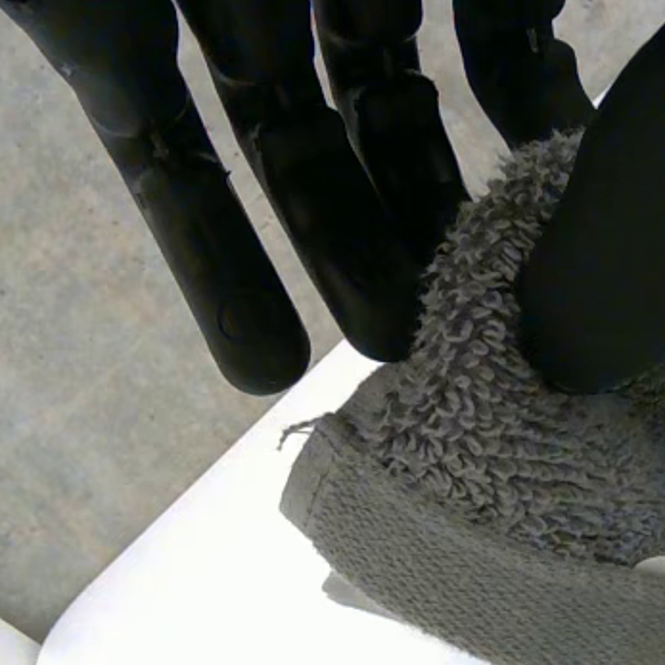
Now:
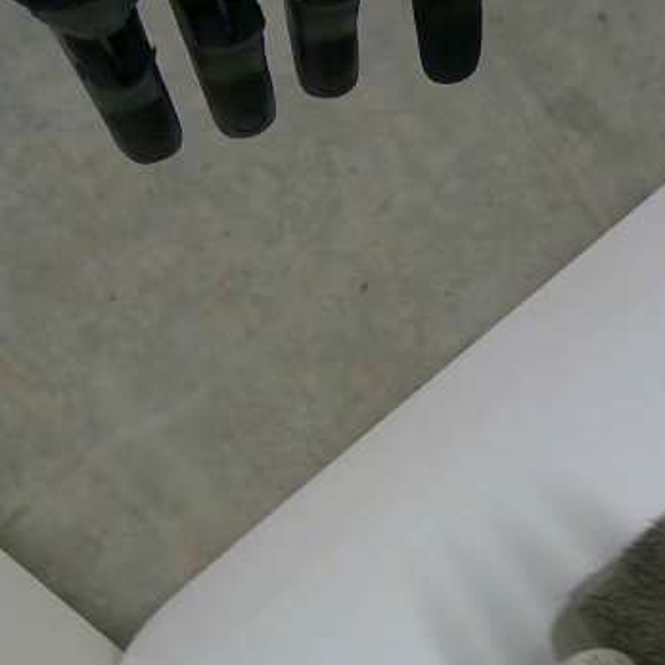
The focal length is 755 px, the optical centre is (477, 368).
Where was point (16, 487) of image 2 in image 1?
out of view
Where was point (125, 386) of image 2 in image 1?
[22, 379]
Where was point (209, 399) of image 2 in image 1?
[111, 387]
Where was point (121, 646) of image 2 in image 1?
[38, 640]
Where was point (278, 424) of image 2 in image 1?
[183, 406]
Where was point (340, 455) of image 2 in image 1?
[246, 432]
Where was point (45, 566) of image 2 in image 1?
out of view
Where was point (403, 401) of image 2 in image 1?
[304, 375]
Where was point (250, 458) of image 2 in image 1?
[156, 442]
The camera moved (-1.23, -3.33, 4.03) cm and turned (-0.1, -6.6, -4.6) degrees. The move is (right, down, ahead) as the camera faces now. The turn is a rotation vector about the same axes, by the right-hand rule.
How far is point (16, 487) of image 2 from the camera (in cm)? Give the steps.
Same point in image 1: out of view, so can't triangulate
Depth by eye ~ 60.2 cm
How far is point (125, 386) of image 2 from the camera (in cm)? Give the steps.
Same point in image 1: (22, 379)
Lens distortion: small
Without the rotation = (22, 379) rotated by (0.1, 6.6, 4.6) degrees = (134, 346)
Parallax in y = 346 - 386 = -40 px
Pixels from centre = 346 - 368 = -22 px
Depth = (focal length * move down - pixels from centre * move ahead) / parallax = (755 * (-3.33) - (-22) * 4.03) / (-40) = (-2514.15 - (-88.66)) / (-40) = -2425.49 / (-40) = 60.6 cm
